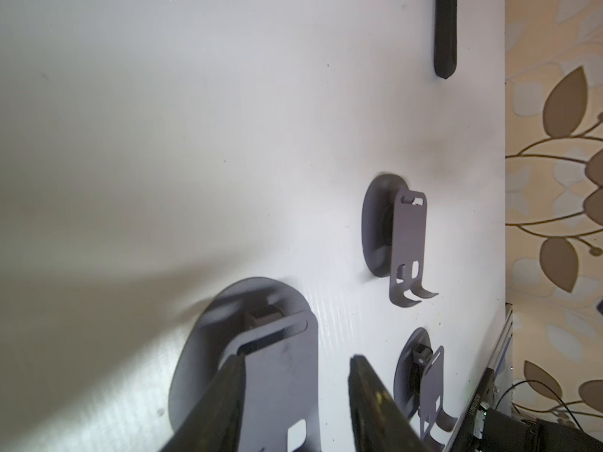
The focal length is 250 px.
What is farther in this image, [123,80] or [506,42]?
[506,42]

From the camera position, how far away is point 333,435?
184 mm

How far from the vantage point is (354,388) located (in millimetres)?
87

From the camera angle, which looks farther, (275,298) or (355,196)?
(355,196)

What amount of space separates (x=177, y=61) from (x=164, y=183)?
0.047 meters

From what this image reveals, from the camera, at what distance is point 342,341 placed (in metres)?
0.185

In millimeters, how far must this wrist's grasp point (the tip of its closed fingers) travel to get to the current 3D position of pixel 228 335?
47

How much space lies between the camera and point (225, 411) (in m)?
0.070

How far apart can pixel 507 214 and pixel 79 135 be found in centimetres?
73.7

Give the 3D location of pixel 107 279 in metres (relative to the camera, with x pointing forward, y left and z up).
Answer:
(0.092, 0.072, -0.019)

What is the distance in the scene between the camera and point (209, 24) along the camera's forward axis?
0.111 metres

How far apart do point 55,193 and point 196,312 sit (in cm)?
6.6

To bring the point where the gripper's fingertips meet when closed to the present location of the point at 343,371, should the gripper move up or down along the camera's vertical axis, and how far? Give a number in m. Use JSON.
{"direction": "down", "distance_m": 0.051}

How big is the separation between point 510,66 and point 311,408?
695 millimetres

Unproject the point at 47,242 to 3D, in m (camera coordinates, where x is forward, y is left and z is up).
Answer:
(0.082, 0.083, -0.005)

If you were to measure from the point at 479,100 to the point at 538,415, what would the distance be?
2.407 ft

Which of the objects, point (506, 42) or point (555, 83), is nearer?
point (555, 83)

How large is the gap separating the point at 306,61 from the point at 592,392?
0.845 meters

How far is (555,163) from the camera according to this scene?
50.7cm

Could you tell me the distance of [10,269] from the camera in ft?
0.251

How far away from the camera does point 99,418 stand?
0.308 ft

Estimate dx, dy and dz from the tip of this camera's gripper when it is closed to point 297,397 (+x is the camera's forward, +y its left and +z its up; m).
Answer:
(0.022, 0.001, -0.024)

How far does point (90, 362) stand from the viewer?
0.298 ft

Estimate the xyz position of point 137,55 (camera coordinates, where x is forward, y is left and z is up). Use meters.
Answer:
(0.094, 0.062, 0.060)

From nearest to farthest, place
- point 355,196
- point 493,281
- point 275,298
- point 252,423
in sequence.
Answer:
point 252,423 → point 275,298 → point 355,196 → point 493,281

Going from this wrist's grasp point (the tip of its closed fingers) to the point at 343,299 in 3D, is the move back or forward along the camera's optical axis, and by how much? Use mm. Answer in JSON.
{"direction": "forward", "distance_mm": 89}

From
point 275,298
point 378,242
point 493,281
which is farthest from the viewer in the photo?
point 493,281
